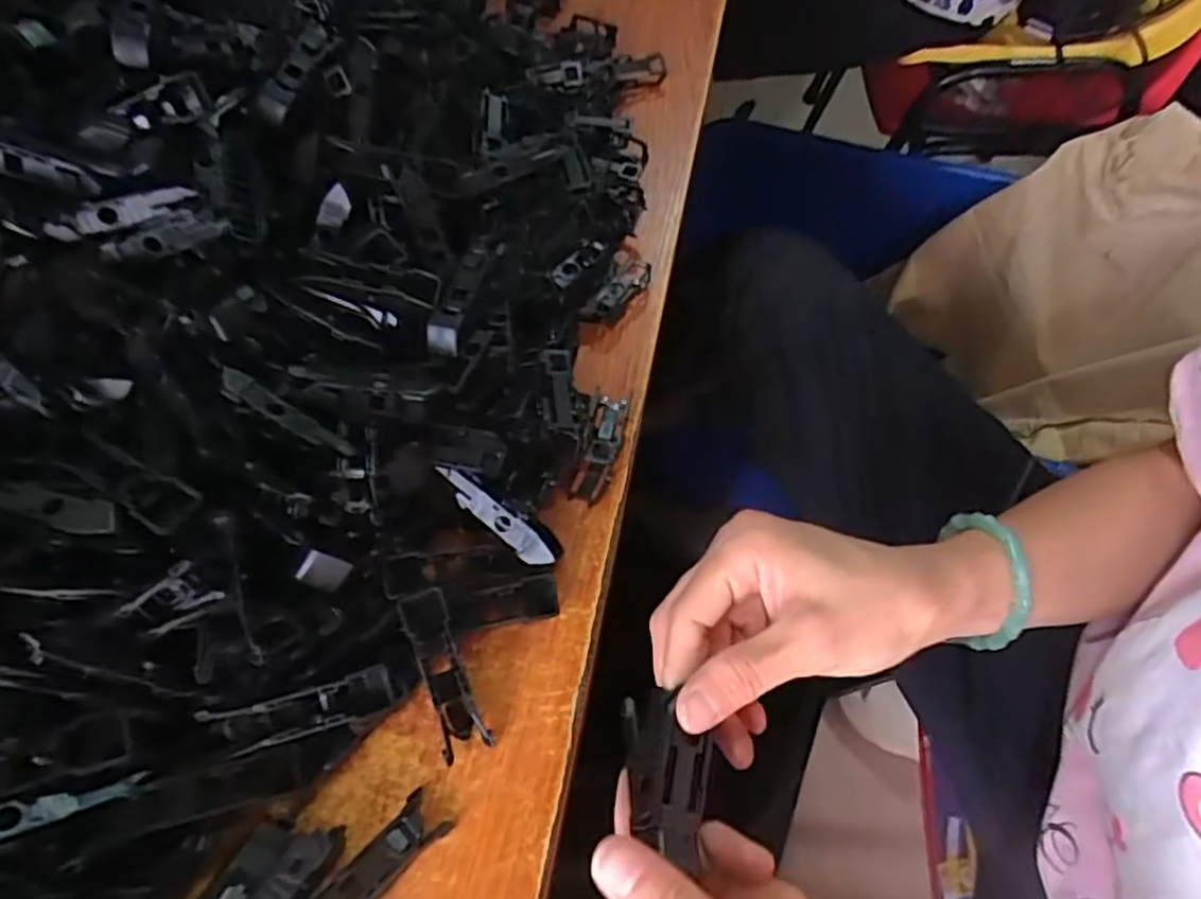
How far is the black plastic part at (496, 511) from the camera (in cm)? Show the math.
Edge pixels: (440, 465), (554, 564)
Physical size ≈ 6.7 cm
Apparent size = sqrt((554 - 440)^2 + (564 - 465)^2) = 151 px
Focal length ≈ 720 px
Distance from the camera = focal length * physical size / apparent size = 720 * 6.7 / 151 = 31.9 cm
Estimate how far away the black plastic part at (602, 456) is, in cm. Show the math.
Edge pixels: (611, 398), (587, 503)
Physical size ≈ 5.4 cm
Apparent size = sqrt((611 - 587)^2 + (503 - 398)^2) = 108 px
Distance from the camera = focal length * physical size / apparent size = 720 * 5.4 / 108 = 36.0 cm
